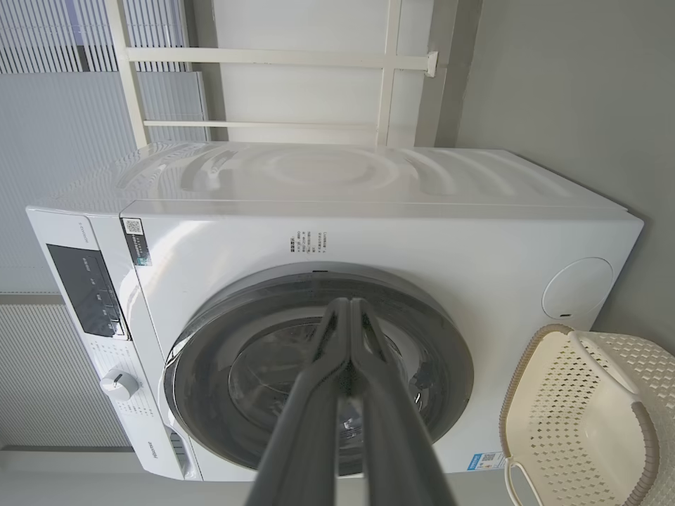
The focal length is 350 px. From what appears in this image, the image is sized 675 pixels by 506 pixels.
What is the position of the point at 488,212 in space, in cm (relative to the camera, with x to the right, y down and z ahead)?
(17.9, -4.9, 41.0)

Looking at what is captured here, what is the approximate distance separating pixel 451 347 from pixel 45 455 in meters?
1.96

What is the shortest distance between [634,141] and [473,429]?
1.699ft

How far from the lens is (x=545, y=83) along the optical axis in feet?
1.97

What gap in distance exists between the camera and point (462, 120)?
88.7cm

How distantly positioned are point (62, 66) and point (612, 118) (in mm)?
1232

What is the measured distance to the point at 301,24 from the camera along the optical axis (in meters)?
0.87

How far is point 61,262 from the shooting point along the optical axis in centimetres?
41.2

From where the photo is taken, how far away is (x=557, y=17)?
0.57 meters

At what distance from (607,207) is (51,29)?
126.9cm

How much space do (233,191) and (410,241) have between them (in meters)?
0.23

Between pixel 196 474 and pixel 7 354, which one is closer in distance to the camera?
pixel 196 474

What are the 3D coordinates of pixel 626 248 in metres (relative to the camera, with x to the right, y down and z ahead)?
(0.363, -0.006, 0.423)

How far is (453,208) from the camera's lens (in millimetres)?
413

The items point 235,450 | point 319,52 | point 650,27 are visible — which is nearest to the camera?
point 650,27

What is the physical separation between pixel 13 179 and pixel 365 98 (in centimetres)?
107.4

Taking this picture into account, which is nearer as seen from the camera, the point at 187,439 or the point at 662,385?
the point at 662,385

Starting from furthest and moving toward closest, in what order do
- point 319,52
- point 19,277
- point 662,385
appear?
point 19,277 → point 319,52 → point 662,385

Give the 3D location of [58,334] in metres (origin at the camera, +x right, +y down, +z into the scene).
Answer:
(-0.988, 0.288, 1.196)

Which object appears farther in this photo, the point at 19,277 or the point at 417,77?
the point at 19,277

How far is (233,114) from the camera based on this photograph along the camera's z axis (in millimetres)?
931

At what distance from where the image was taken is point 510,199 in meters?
0.44

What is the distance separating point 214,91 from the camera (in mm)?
899
